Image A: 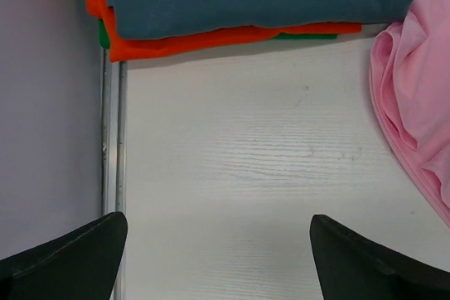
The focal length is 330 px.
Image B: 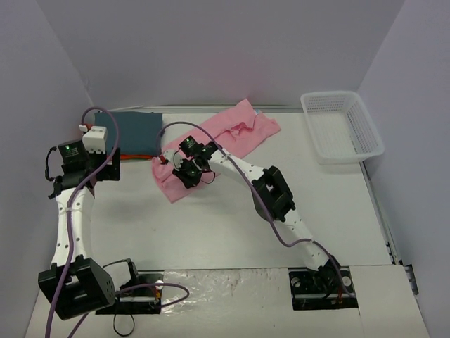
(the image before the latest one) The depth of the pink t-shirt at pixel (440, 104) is 30 cm.
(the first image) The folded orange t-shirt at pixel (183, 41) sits 23 cm from the gripper's fingertips.
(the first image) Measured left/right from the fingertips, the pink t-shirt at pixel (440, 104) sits 20 cm right.
